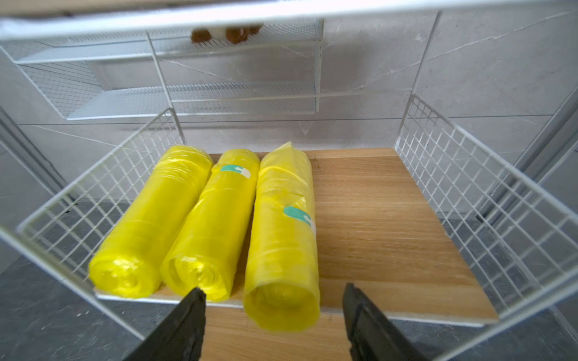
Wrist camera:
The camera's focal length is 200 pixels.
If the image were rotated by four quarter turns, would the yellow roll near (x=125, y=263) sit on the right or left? Left.
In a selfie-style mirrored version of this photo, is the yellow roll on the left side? No.
